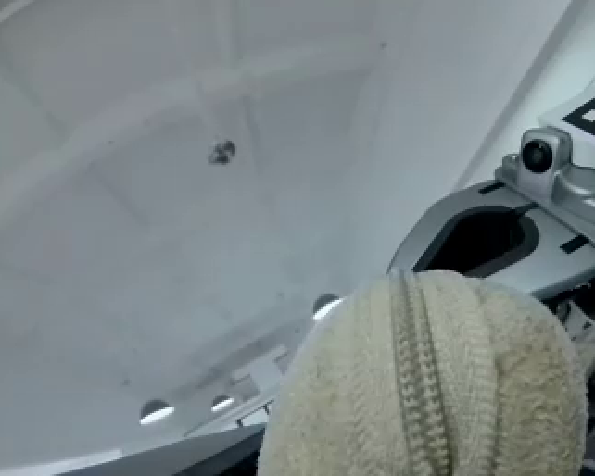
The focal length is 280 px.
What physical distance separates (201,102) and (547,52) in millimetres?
2584

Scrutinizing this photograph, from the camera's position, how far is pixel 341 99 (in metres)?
2.856

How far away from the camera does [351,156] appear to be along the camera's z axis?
3566mm

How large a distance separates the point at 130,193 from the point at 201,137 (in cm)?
88.4

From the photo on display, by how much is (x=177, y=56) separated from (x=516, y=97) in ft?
8.040

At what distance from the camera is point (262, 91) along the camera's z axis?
251.5 cm

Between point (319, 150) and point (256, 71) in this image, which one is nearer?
point (256, 71)

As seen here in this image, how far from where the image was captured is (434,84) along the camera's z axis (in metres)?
2.109

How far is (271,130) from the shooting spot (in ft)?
9.515

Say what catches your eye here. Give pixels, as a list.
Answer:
- beige knitted roll (421,426)

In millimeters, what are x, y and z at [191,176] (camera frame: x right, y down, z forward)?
(-1082, -629, 2948)

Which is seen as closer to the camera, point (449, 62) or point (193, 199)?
point (449, 62)

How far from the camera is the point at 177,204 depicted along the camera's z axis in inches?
123.40

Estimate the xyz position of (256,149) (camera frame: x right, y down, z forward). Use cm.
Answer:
(-44.0, -92.5, 300.8)

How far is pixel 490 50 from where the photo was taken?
4.986 feet

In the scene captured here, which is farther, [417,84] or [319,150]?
[319,150]

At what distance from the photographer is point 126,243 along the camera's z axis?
3.187m

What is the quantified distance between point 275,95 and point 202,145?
803mm
